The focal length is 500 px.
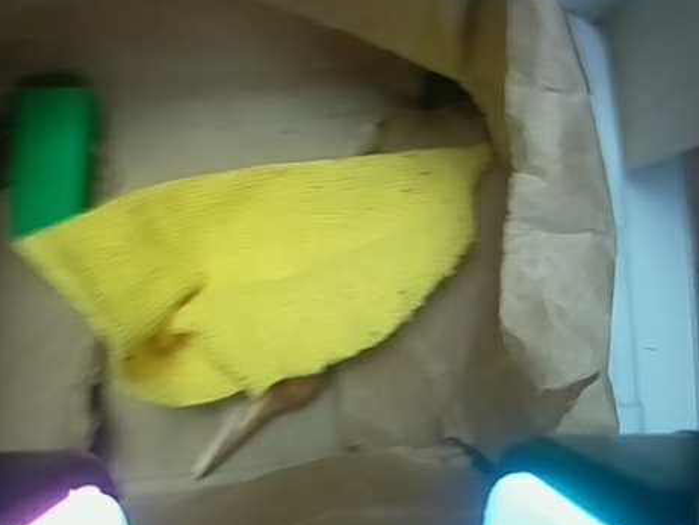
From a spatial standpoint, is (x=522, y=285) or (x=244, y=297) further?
(x=244, y=297)

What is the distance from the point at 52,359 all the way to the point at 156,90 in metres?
0.125

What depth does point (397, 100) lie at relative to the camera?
22.6 centimetres

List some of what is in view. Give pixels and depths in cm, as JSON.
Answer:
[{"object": "green block", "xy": [52, 153], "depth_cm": 18.9}, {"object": "brown paper bag", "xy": [539, 242], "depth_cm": 12.8}, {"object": "shell", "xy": [256, 419], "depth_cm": 20.2}]

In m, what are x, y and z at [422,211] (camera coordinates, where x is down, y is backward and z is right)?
(-0.020, -0.205, 0.029)

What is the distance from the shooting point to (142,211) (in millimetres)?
183

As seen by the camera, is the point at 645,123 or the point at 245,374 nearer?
the point at 245,374

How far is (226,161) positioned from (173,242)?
0.150ft

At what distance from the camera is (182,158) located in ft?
0.702

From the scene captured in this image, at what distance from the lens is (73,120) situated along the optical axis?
0.191 metres

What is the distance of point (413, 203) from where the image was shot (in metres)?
0.207

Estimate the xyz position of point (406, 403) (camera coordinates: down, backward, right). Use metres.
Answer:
(0.060, -0.215, 0.025)

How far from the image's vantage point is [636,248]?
0.247 meters

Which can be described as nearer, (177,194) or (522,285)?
(522,285)

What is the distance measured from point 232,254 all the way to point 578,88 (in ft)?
0.445

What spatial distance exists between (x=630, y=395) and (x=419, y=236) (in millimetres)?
133

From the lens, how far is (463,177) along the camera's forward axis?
0.683ft

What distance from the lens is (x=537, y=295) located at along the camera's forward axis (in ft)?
0.414
